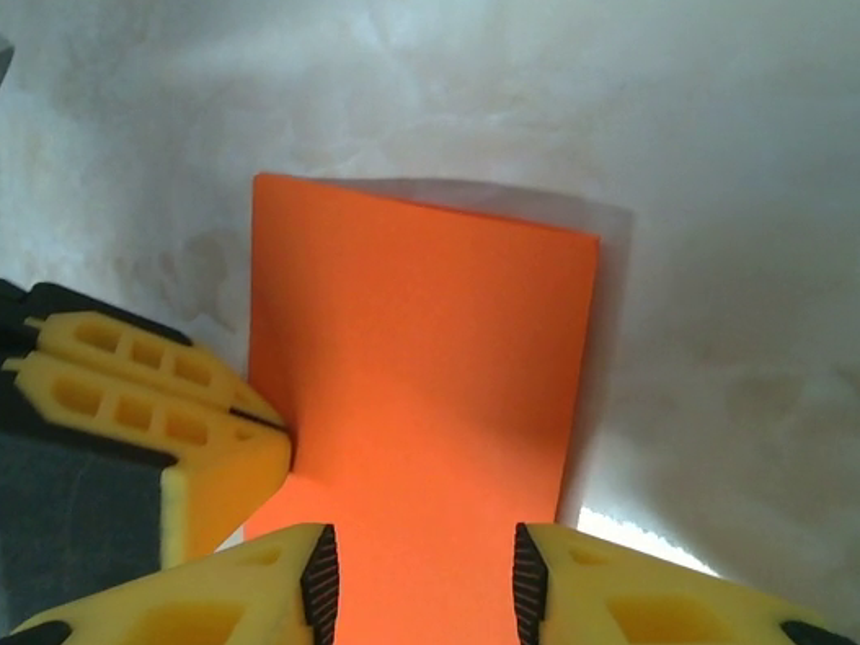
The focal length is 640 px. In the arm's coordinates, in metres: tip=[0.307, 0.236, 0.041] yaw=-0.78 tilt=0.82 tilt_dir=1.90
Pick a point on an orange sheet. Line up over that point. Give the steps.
Orange sheet: pixel (420, 330)
Where the gripper would land: (538, 497)
Error right in the image ≈ -0.027 m
Error up in the image ≈ 0.028 m
Image right, in the arm's axes = (cos(yaw), sin(yaw)) = (cos(-0.78), sin(-0.78)) = (0.711, -0.703)
Image up, in the arm's axes = (-sin(yaw), cos(yaw)) = (0.703, 0.711)
Move = error right * image right + error up * image up = -0.027 * (0.711, -0.703) + 0.028 * (0.703, 0.711) = (0.000, 0.039) m
New position = tip + move = (0.307, 0.236) + (0.000, 0.039) = (0.307, 0.275) m
Length of the move = sqrt(0.000^2 + 0.039^2) = 0.039 m
Lined up before the move (within 0.02 m)? 0.039 >= 0.02, so no
